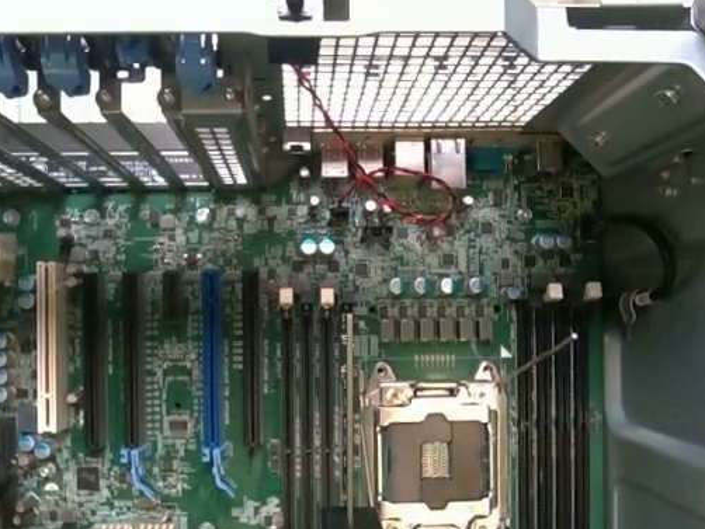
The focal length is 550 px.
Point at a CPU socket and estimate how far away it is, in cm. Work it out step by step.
Location: (436, 458)
Endpoints: (372, 458), (506, 458)
Size in the image = 506 − 372 = 134 px
Physical size ≈ 7.1 cm
Distance = focal length × physical size ÷ size in the image = 550 × 7.1 ÷ 134 = 29.1 cm
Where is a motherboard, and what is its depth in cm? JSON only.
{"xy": [184, 380], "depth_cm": 29.0}
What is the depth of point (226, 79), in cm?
18.0
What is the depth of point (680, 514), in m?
0.237
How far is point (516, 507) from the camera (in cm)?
29.3
